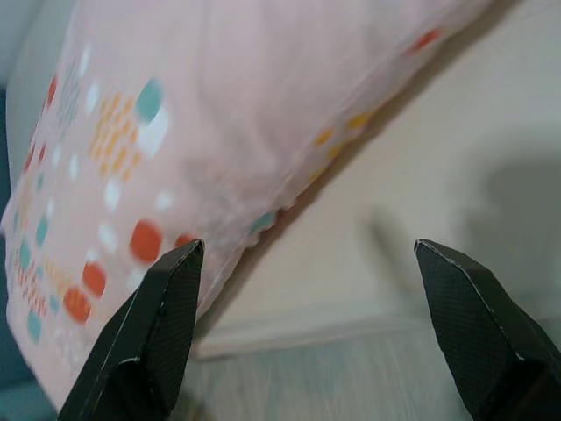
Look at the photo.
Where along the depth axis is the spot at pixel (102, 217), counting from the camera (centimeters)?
26.9 centimeters
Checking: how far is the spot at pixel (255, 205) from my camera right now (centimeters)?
23.4 centimeters
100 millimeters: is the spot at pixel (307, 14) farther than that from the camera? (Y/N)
Y
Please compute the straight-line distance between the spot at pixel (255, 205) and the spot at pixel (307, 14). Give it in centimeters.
11.5 centimeters
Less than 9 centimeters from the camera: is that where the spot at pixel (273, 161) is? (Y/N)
N
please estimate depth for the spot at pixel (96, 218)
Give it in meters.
0.274 meters
